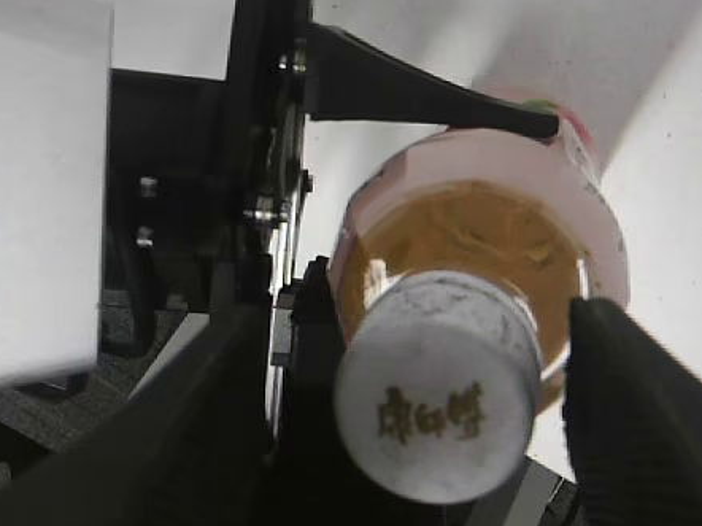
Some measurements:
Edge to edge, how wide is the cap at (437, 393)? Just about 2.8 centimeters.
